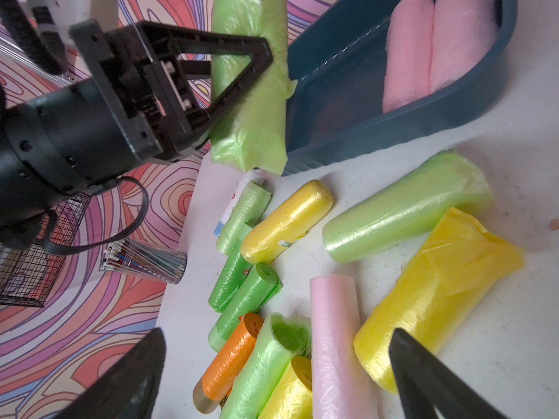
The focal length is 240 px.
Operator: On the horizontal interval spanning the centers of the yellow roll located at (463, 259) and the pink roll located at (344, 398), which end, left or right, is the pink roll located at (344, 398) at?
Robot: left
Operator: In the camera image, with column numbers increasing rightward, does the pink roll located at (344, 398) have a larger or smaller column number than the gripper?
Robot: larger
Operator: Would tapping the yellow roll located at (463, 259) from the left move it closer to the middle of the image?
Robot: no
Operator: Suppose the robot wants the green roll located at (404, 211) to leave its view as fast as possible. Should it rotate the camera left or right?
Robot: left
